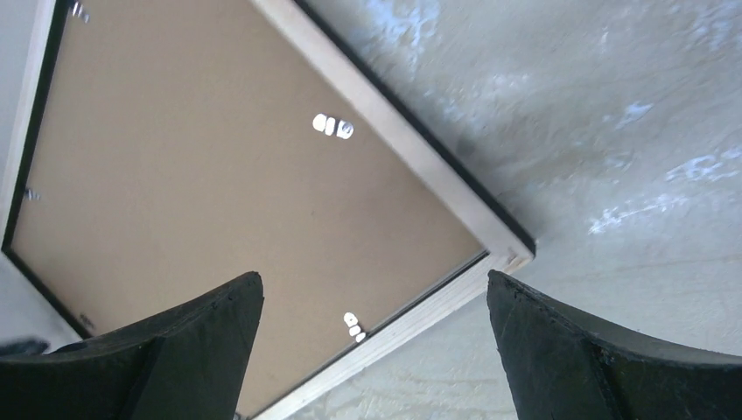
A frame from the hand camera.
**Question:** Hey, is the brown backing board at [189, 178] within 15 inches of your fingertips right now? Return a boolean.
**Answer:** true

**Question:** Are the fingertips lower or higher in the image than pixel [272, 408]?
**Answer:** higher

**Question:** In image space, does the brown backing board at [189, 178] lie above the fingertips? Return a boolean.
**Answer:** true

